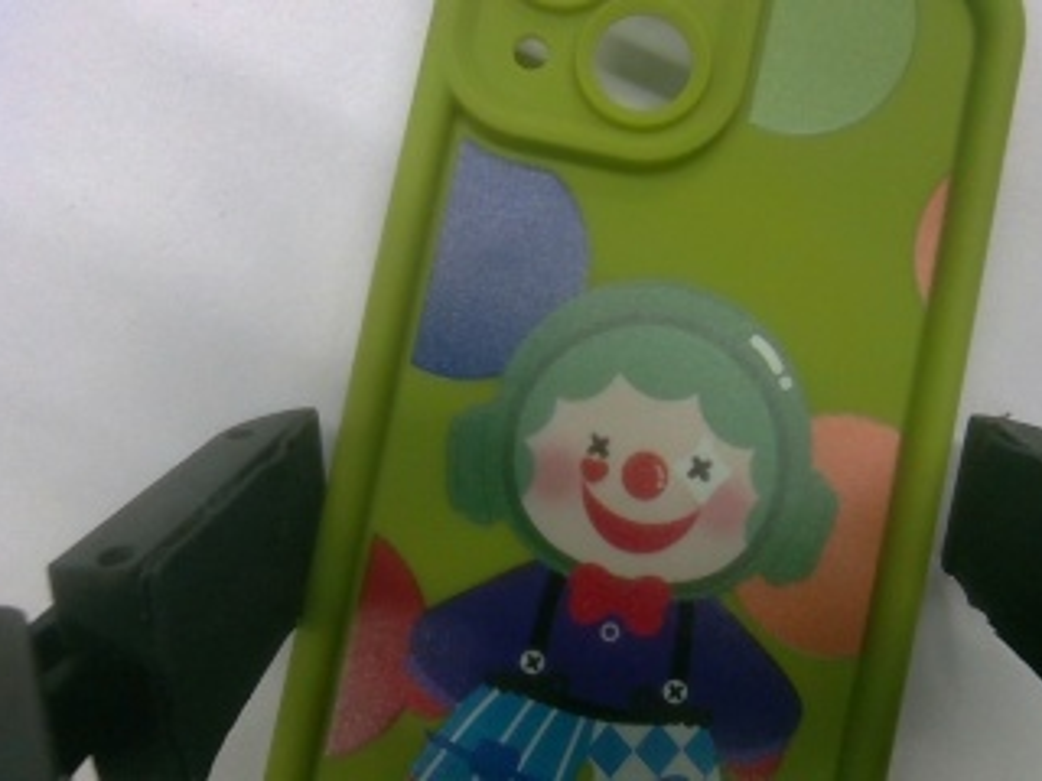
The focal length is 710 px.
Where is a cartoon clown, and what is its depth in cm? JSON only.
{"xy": [633, 447], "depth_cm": 8.9}
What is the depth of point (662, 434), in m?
0.089
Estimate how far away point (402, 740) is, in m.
0.088
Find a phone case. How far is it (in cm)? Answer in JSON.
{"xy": [620, 564], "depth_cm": 8.8}
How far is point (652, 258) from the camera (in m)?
0.090
